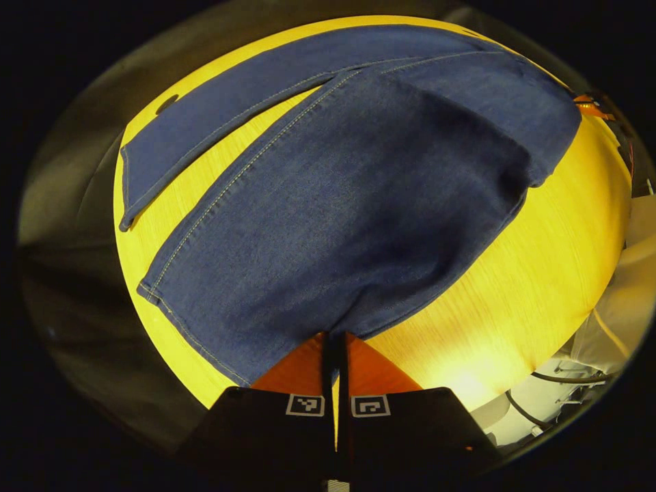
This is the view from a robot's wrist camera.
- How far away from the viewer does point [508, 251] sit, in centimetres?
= 11.1
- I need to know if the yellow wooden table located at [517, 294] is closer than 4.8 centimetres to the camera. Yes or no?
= no
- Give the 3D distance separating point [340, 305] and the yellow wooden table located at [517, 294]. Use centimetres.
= 12.6
